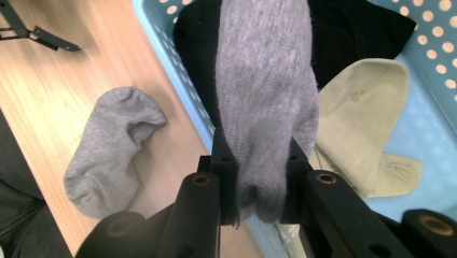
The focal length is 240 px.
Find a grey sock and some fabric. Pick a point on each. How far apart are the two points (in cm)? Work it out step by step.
Grey sock: at (100, 180), depth ≈ 23.7 cm
Fabric: at (363, 96), depth ≈ 21.9 cm
Offset in the image plane ≈ 27.0 cm
Depth offset = 23.7 − 21.9 = 1.8 cm
Total distance = √(offset in the image plane² + depth offset²) = √(27.0² + 1.8²) = 27.1 cm
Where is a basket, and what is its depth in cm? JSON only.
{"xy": [423, 140], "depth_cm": 22.0}
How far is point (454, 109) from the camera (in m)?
0.209
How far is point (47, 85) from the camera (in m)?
0.261
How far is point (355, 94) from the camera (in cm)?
21.8
